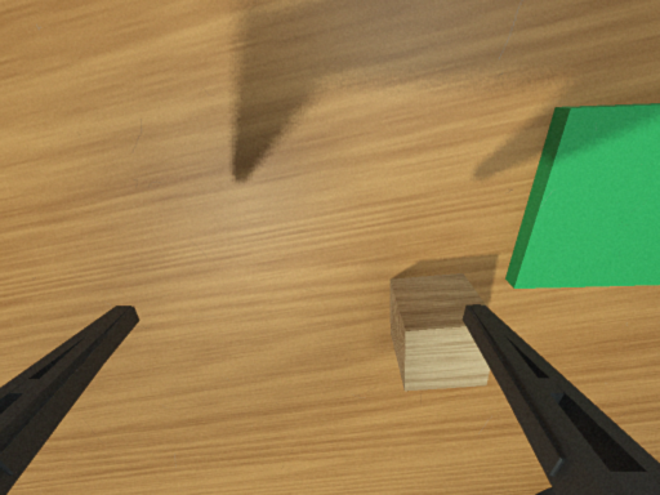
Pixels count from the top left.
shallower of the block at (x=435, y=333) and the point at (x=273, y=393) = the block at (x=435, y=333)
closer: the tile at (x=593, y=201) or the point at (x=230, y=391) = the tile at (x=593, y=201)
the point at (x=409, y=142) observed depth = 0.135 m
range to the point at (x=240, y=41) = 0.117 m
the point at (x=178, y=163) camera range = 0.139 m
camera-to-point at (x=463, y=435) distance = 0.240 m
the point at (x=250, y=4) z distance from camera = 0.111 m
